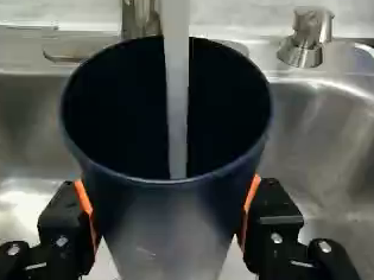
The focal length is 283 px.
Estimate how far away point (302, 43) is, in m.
0.331
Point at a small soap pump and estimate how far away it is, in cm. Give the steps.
Location: (309, 37)
Endpoints: (293, 31), (325, 44)
Apparent size = sqrt((325 - 293)**2 + (44 - 31)**2) = 35 px
True size ~ 4.0 cm
Distance = focal length * true size / apparent size = 283 * 4.0 / 35 = 32.3 cm
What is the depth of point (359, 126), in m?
0.309
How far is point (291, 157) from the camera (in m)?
0.371
